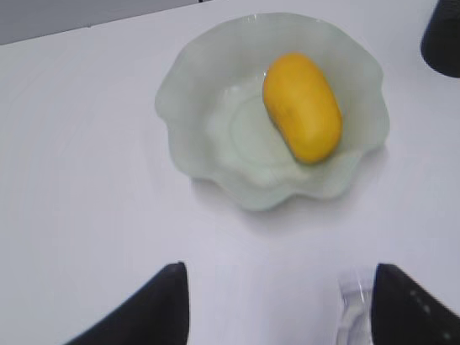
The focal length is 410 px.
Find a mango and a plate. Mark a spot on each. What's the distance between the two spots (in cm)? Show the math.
Mango: at (301, 105), depth ≈ 36.5 cm
Plate: at (224, 140), depth ≈ 41.4 cm
Gap across the image ≈ 7.7 cm
Depth gap = 41.4 − 36.5 = 4.9 cm
Distance = √(gap across the image² + depth gap²) = √(7.7² + 4.9²) = 9.1 cm
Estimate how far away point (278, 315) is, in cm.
34.8
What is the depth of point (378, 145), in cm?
35.4
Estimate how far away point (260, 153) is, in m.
0.407
